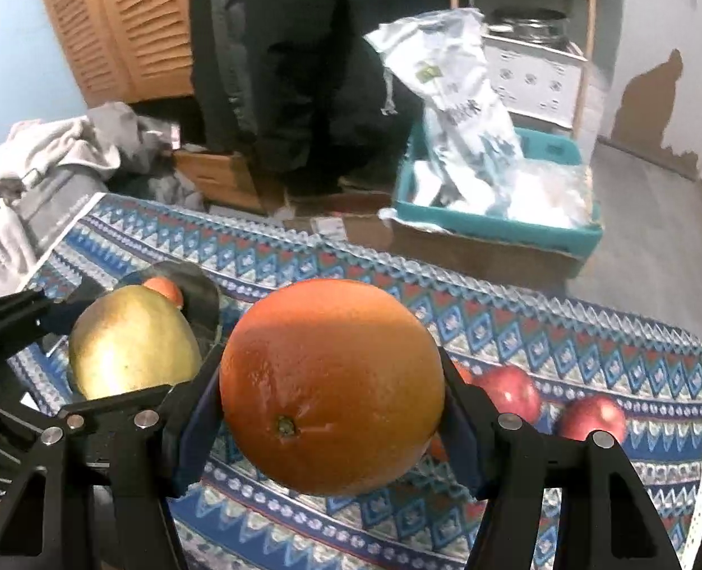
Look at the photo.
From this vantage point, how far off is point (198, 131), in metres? Point (198, 131) sits about 0.984 metres away.
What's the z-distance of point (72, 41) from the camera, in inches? The camera is 25.2 inches from point (72, 41).
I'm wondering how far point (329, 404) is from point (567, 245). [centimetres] 52.8 centimetres or so.
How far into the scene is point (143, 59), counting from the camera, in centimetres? Approximately 65.9 centimetres.
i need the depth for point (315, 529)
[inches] Close to 10.0 inches.
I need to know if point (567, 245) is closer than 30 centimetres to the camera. No.
